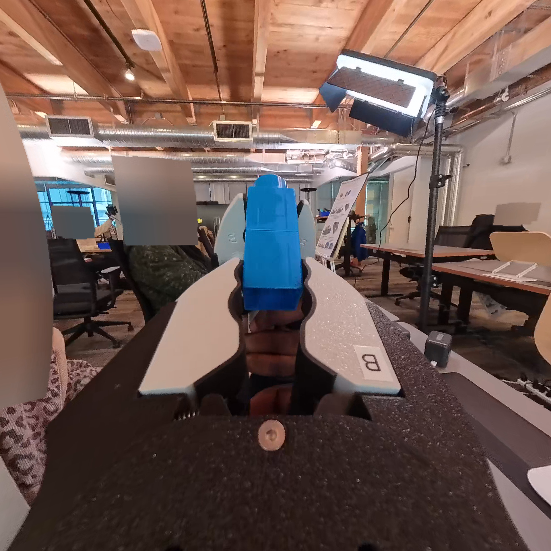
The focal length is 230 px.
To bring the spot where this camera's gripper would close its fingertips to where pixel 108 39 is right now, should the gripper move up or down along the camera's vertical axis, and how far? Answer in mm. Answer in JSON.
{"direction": "up", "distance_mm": 3023}

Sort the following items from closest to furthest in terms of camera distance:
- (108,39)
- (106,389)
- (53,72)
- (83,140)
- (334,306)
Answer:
1. (106,389)
2. (334,306)
3. (108,39)
4. (53,72)
5. (83,140)

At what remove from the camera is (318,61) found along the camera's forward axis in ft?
11.34

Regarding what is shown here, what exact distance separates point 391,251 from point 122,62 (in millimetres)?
4612

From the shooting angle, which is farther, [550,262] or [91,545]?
[550,262]

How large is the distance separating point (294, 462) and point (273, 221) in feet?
0.37

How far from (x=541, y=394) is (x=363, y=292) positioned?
233.5 centimetres

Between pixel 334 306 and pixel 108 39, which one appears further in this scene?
pixel 108 39

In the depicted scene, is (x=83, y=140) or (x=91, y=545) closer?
(x=91, y=545)

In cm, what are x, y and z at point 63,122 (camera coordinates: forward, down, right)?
(385.8, -255.5, -354.2)

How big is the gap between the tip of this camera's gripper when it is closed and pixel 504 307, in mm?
3055

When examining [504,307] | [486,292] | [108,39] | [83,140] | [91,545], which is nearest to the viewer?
[91,545]

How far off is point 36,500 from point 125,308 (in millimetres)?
3661

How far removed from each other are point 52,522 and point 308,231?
162 millimetres

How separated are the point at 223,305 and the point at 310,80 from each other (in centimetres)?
507.3

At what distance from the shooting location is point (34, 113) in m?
4.09

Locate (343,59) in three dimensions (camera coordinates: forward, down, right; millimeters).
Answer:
(641, -599, 190)

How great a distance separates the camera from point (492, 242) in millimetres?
1630

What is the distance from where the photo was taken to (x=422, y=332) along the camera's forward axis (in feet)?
2.52

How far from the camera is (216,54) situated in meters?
3.30

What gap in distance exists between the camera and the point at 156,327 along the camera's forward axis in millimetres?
81

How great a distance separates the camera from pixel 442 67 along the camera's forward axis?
3.11 metres

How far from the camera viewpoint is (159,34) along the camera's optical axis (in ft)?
8.86

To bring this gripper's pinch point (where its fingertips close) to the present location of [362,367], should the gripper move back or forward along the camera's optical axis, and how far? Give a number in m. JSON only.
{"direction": "back", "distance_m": 0.076}

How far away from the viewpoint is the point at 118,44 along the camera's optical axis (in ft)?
9.61

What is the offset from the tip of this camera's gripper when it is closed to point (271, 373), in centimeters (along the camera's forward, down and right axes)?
(3.0, 8.3, -0.1)

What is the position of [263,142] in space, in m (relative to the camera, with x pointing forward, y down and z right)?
(4.423, -2.545, -0.228)
